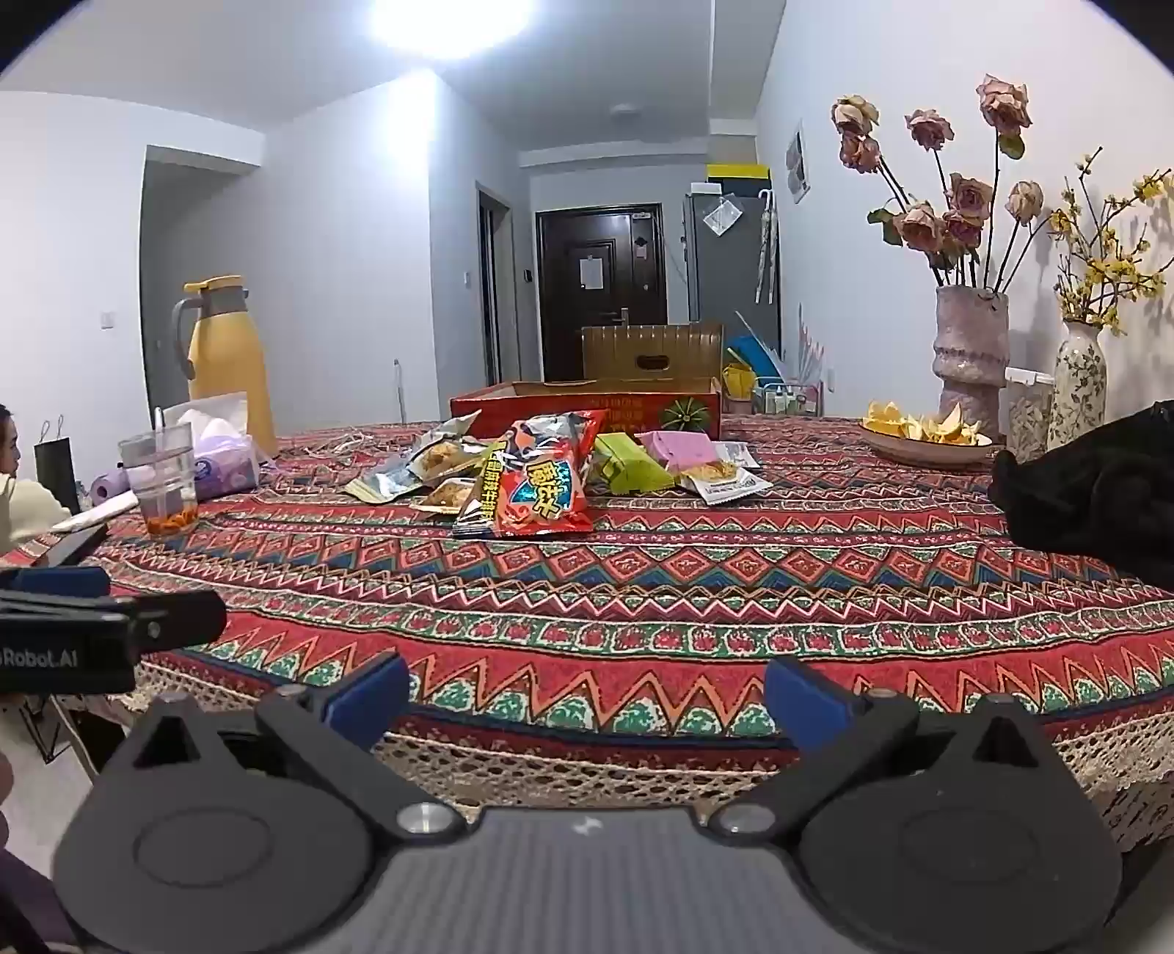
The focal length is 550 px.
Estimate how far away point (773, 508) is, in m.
0.422
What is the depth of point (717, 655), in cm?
23.6
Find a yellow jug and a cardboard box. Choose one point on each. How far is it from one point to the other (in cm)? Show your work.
Yellow jug: at (226, 359), depth: about 66.0 cm
Cardboard box: at (637, 405), depth: about 61.2 cm
Gap in the image plane: about 61.3 cm
Depth gap = 66.0 - 61.2 = 4.8 cm
Straight-line distance = sqrt(gap in the image plane^2 + depth gap^2) = sqrt(61.3^2 + 4.8^2) = 61.5 cm
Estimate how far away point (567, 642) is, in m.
0.254
